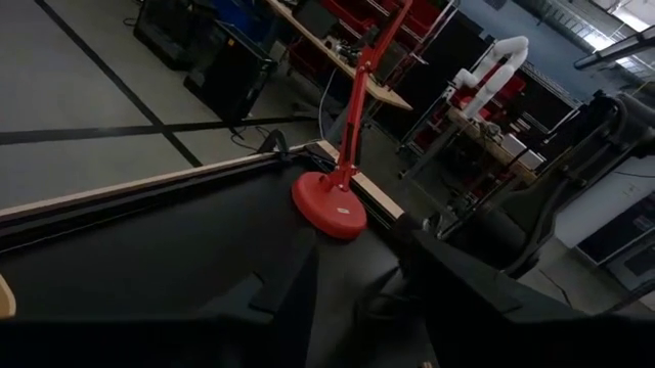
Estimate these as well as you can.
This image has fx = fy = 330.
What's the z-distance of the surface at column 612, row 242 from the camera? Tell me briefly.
From the viewpoint of this photo, the surface at column 612, row 242 is 178.5 inches away.
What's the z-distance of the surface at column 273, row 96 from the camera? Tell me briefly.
From the viewpoint of this photo, the surface at column 273, row 96 is 132.3 inches away.
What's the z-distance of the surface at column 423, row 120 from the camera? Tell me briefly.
From the viewpoint of this photo, the surface at column 423, row 120 is 144.3 inches away.
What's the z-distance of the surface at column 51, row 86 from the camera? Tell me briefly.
From the viewpoint of this photo, the surface at column 51, row 86 is 64.9 inches away.
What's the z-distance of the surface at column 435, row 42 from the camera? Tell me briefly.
From the viewpoint of this photo, the surface at column 435, row 42 is 137.8 inches away.
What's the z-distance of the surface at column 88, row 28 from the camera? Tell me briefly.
From the viewpoint of this photo, the surface at column 88, row 28 is 88.9 inches away.
